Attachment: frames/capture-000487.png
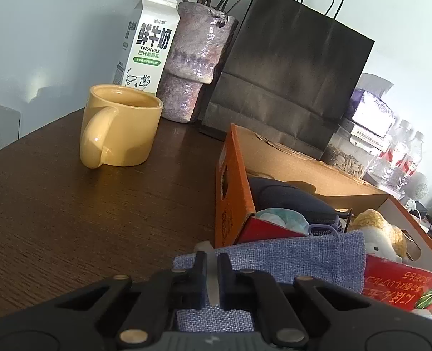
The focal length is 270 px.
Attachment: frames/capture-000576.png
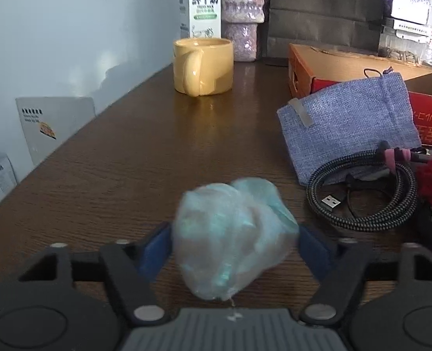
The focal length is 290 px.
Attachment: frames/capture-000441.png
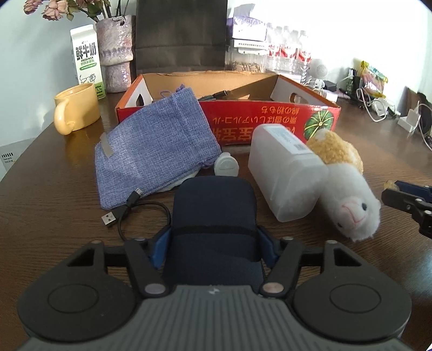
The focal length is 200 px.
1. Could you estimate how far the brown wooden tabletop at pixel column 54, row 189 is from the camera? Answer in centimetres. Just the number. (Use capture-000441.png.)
20.3
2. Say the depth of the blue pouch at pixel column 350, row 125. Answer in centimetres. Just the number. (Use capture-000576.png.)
25.5
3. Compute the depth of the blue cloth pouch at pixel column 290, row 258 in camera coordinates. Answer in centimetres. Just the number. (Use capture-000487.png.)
16.9
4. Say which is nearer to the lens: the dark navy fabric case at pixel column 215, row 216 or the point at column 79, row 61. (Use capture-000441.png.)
dark navy fabric case at pixel column 215, row 216
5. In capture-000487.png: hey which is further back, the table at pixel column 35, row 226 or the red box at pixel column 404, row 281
red box
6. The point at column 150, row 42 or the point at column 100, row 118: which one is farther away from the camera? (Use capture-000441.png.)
point at column 150, row 42
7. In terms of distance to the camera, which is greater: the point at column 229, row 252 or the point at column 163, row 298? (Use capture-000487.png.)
point at column 229, row 252
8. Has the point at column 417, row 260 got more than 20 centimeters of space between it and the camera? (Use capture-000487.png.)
Yes
